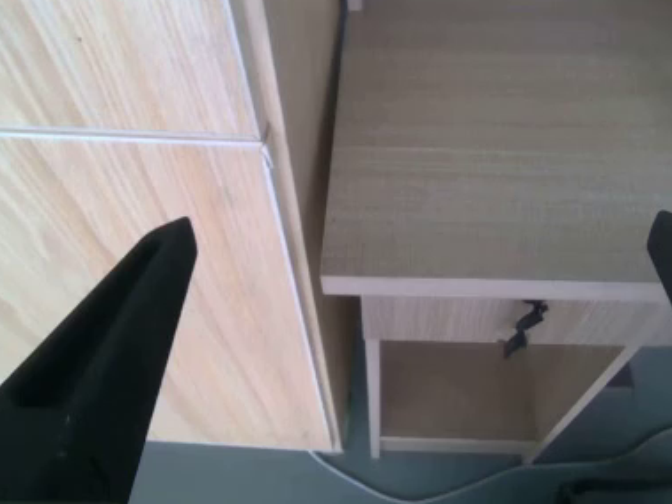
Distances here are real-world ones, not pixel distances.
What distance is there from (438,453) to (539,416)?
210mm

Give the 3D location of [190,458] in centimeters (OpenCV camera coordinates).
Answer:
(-26.4, 37.3, 107.0)

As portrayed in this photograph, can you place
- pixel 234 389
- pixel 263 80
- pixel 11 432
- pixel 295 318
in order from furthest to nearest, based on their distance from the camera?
pixel 234 389 → pixel 295 318 → pixel 263 80 → pixel 11 432

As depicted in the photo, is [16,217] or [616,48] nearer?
[16,217]

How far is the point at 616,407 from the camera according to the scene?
1.073 m

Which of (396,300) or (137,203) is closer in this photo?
(137,203)

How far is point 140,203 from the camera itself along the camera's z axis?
1.409ft

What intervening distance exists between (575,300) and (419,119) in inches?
8.06

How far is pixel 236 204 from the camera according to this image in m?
0.422

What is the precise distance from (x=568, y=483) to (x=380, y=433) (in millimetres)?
358

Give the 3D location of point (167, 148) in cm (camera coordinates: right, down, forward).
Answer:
(-10.7, -6.5, 37.9)

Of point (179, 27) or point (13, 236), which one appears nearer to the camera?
point (179, 27)

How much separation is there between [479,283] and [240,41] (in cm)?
23.9

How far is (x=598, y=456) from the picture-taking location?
102.8 cm

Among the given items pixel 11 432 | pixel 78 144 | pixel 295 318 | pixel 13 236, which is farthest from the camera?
pixel 295 318

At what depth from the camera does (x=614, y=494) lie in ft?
3.268

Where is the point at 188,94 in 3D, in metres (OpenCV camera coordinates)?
(-0.084, -0.089, 0.340)

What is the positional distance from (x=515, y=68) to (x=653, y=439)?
810mm

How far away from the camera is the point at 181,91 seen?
0.338 m

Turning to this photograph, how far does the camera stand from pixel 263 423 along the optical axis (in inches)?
33.97

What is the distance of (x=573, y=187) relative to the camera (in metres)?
0.475

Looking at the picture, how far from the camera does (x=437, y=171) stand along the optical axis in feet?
1.610

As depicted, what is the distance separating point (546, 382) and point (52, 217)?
2.371 feet
